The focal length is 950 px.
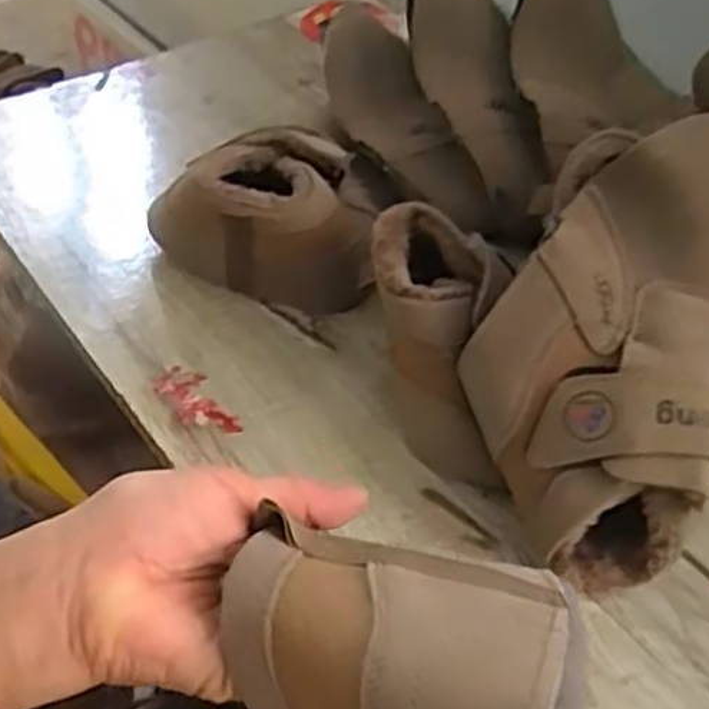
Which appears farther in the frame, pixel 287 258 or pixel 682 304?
pixel 287 258

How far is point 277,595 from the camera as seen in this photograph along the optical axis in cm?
29.6

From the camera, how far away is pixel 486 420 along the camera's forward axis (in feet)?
1.76

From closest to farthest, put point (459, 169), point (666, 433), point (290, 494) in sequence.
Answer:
point (290, 494) → point (666, 433) → point (459, 169)

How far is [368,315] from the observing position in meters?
0.71

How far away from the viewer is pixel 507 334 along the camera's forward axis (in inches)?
20.80

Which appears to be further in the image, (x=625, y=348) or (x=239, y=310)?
(x=239, y=310)

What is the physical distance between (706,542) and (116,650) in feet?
1.35

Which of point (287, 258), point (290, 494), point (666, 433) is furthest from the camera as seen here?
point (287, 258)

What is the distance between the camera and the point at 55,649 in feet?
0.94

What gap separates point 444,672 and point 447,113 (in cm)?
54.2

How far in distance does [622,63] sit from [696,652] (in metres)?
0.43

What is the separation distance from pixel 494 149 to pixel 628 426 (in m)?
0.29

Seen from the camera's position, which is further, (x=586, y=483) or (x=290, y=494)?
(x=586, y=483)

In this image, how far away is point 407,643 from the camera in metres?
0.27

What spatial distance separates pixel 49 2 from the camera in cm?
184.2

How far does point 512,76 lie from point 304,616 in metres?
0.53

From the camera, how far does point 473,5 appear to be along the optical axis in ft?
2.36

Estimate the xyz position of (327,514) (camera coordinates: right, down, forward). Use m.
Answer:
(-0.011, 0.059, 0.347)

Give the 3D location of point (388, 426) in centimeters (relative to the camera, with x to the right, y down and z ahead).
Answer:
(2.1, 4.9, 64.4)

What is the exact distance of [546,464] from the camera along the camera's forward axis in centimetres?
52.0

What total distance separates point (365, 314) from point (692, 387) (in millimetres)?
259

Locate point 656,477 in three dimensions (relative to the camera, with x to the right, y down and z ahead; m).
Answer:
(0.150, 0.063, 0.502)
